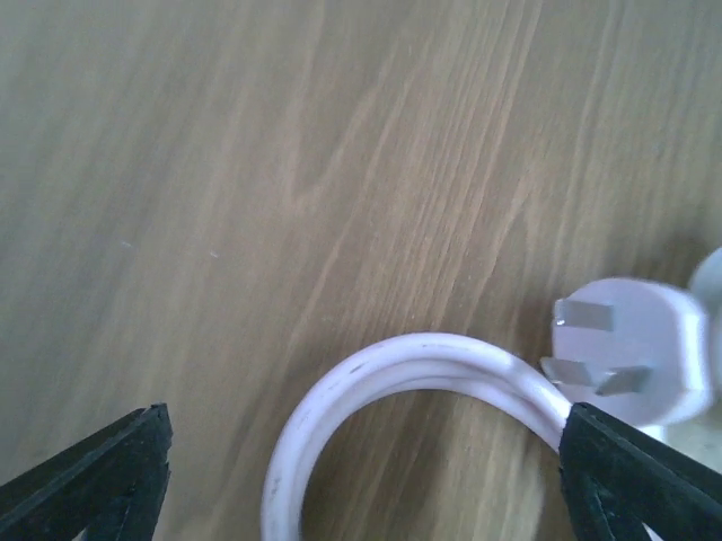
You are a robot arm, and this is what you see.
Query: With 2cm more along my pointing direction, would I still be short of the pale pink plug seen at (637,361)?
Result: Nope
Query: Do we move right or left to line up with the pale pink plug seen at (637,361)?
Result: right
